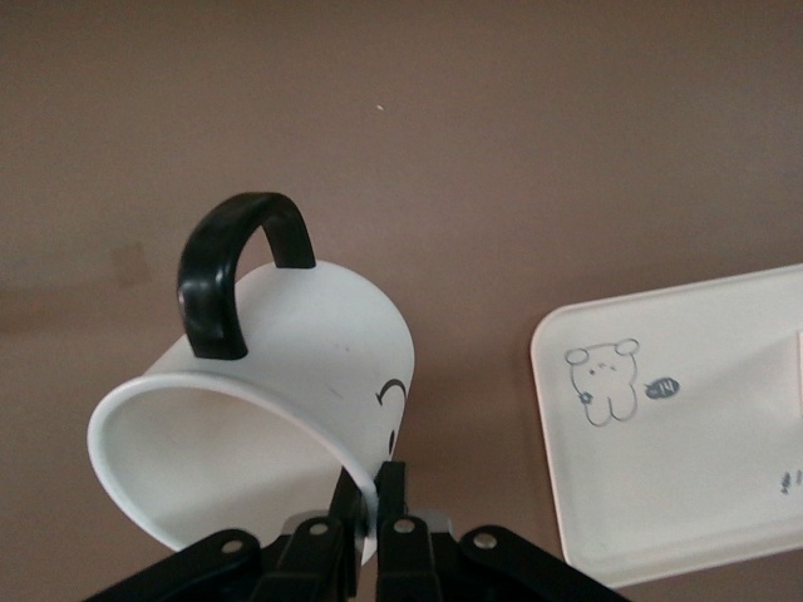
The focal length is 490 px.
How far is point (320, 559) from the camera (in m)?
0.10
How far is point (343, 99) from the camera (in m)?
0.36
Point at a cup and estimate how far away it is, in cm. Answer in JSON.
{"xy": [280, 391], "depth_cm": 12.4}
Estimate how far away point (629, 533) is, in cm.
37.9
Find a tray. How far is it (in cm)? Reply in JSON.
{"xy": [670, 385], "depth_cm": 38.1}
